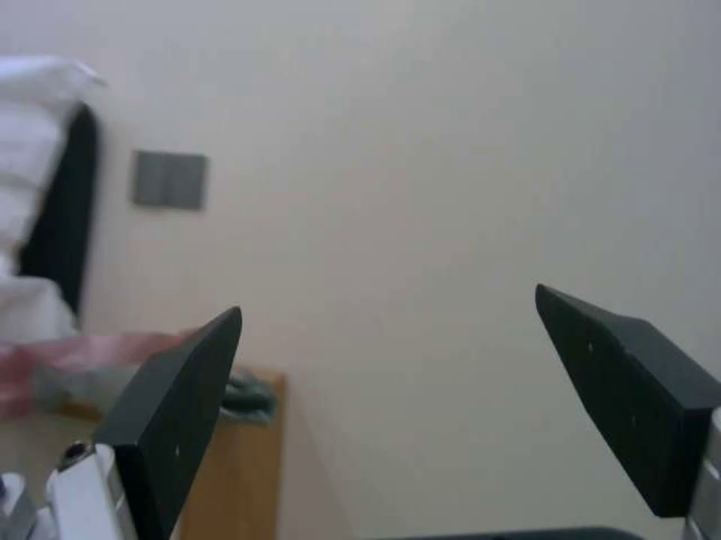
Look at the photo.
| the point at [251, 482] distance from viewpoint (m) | 0.586 |
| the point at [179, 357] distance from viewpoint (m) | 0.093 |
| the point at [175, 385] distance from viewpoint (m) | 0.084 |
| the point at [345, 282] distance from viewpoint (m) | 0.741 |
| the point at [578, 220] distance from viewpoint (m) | 0.701 |
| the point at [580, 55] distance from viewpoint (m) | 0.722 |
